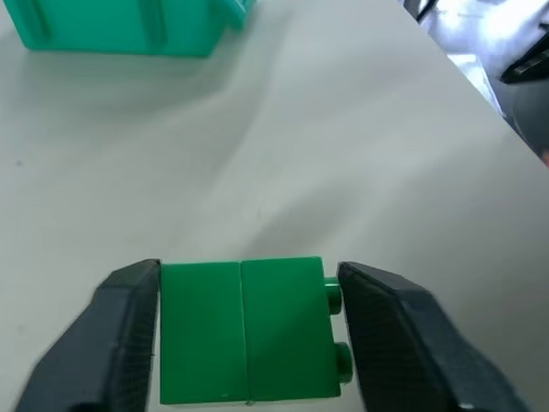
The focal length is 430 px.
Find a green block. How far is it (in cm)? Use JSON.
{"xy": [202, 335], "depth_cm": 9.6}
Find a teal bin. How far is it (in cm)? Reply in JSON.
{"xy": [175, 20], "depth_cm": 27.8}
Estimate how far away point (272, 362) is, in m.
0.092
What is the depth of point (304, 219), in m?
0.190
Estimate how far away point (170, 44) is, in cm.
29.1
